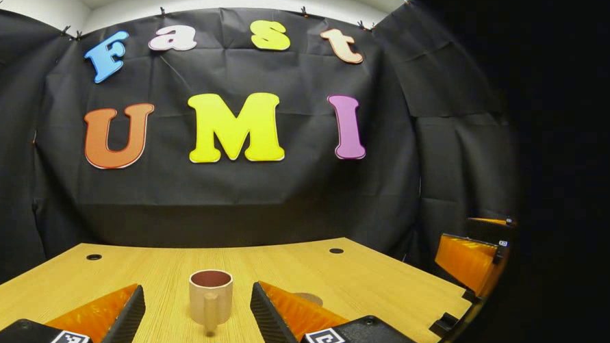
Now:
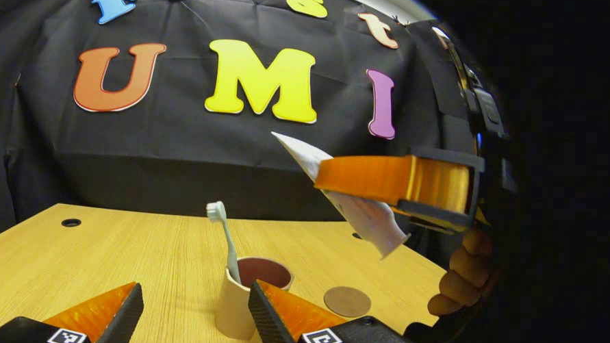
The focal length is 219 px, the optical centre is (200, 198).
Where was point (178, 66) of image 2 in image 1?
[165, 123]
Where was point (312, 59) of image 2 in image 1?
[276, 99]
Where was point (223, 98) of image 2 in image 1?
[203, 150]
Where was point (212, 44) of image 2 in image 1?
[190, 101]
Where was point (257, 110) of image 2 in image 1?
[232, 156]
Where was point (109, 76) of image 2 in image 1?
[111, 136]
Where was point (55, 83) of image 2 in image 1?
[66, 143]
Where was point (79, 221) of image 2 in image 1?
[100, 256]
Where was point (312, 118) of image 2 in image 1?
[280, 155]
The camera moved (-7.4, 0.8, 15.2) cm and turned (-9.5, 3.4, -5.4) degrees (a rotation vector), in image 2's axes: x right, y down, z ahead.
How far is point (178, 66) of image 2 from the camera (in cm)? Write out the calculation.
In image 1: (165, 123)
Lens distortion: too large to triangulate
Depth by eye ≈ 54.4 cm
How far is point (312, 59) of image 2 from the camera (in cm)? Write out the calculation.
In image 1: (276, 99)
Lens distortion: too large to triangulate
Depth by eye ≈ 51.5 cm
